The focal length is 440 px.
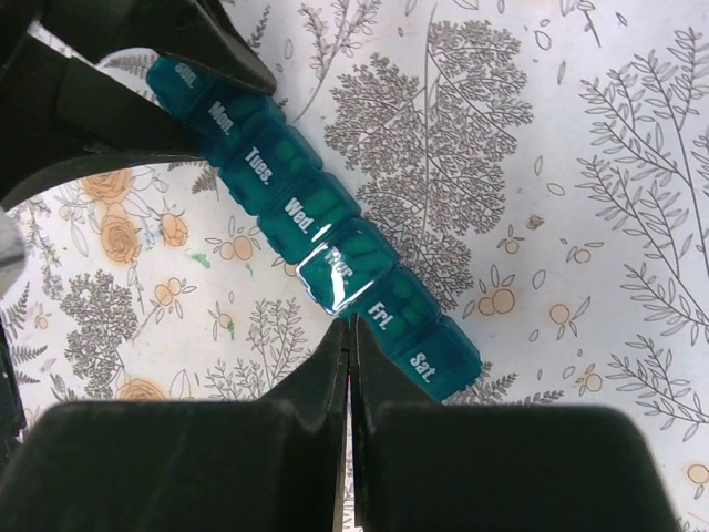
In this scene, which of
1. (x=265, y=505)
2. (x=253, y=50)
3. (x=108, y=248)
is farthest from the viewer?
(x=108, y=248)

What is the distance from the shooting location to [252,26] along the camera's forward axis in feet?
0.680

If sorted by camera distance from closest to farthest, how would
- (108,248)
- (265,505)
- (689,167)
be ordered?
(265,505)
(689,167)
(108,248)

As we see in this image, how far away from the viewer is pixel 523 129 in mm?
180

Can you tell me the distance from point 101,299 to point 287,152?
0.162 metres

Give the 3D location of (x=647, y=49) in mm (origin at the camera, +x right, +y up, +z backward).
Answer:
(111, 84, -163)

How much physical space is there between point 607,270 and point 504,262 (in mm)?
41

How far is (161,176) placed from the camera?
236 mm

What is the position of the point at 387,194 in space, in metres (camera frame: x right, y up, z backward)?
(0.015, 0.035, -0.201)

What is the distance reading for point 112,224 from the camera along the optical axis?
0.252 meters

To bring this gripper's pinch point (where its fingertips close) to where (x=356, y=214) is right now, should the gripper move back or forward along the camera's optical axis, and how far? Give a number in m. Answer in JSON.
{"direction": "forward", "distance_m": 0.042}

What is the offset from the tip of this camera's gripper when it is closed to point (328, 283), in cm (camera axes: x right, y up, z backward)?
(-1.0, 1.4, -4.2)

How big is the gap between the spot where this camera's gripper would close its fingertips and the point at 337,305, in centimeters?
4.3

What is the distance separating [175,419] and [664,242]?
196 millimetres

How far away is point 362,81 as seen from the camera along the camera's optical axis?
19.6cm

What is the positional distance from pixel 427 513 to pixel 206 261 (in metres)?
0.225

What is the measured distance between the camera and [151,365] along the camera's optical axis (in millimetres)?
261

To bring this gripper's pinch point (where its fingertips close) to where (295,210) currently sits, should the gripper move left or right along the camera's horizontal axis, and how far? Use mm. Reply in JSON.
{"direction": "left", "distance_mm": 25}

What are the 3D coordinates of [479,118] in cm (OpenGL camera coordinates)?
(5.3, 6.5, -18.4)

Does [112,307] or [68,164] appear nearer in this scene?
[68,164]

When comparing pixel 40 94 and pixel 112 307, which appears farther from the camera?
pixel 112 307

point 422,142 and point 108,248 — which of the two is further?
point 108,248

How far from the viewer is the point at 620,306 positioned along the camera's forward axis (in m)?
0.180

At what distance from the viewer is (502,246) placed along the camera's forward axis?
190 millimetres

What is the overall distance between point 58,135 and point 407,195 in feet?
0.442

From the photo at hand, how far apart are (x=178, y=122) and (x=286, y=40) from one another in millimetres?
63

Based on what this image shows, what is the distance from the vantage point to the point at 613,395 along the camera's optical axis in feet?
0.613
